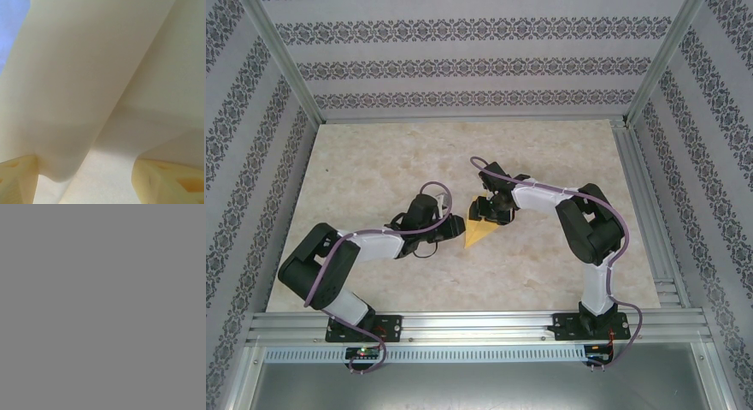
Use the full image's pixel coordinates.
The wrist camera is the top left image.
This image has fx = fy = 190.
<question>Can you confirm the jaws are lined up with the sheet seen at (x=79, y=69) to within 20 mm?
(a) No
(b) Yes</question>
<answer>(a) No</answer>
<question>In this picture, how far from the camera is the sheet seen at (x=79, y=69)?
(a) 41 mm
(b) 82 mm</question>
<answer>(b) 82 mm</answer>
